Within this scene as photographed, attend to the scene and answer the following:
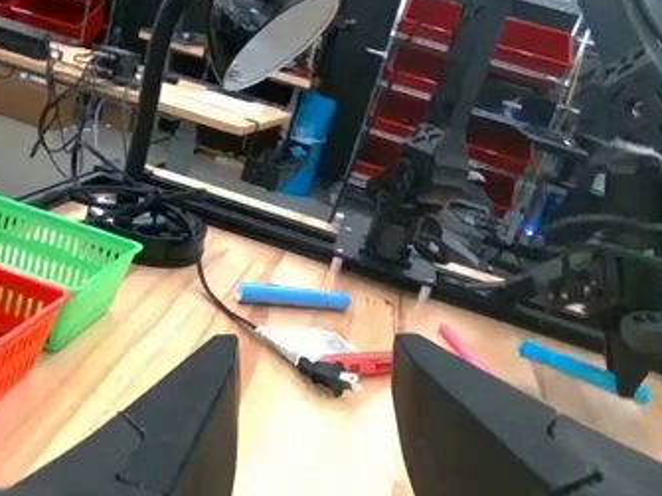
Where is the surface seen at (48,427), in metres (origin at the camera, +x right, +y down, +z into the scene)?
(-0.162, 0.103, 0.348)

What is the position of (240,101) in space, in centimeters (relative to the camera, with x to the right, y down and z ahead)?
(-35.1, -55.6, 241.7)

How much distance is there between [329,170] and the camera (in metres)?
4.825

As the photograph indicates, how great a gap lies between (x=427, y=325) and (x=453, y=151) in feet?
0.649

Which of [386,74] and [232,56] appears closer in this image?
[232,56]

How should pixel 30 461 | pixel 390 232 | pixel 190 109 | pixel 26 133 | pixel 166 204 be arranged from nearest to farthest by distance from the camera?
pixel 30 461 → pixel 166 204 → pixel 390 232 → pixel 190 109 → pixel 26 133

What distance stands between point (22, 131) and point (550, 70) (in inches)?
134.22

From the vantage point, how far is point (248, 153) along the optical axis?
343.4 cm

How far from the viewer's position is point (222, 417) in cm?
8.1

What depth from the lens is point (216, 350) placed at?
9.6cm

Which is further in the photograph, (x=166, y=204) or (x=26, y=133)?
(x=26, y=133)

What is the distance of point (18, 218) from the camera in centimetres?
50.1

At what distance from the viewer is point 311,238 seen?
0.815 meters

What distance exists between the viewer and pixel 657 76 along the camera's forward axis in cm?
55.6

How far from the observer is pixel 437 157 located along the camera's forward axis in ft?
2.375

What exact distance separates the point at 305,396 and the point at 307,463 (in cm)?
7.7

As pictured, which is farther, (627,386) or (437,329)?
(437,329)

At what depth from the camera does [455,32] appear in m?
0.726

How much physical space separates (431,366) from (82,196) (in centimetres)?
68.9

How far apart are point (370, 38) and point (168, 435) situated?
191.23 inches

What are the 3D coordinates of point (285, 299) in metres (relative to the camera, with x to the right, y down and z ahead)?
(-0.045, 0.049, 0.606)

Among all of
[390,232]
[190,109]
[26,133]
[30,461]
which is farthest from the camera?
[26,133]

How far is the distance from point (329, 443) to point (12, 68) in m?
2.081
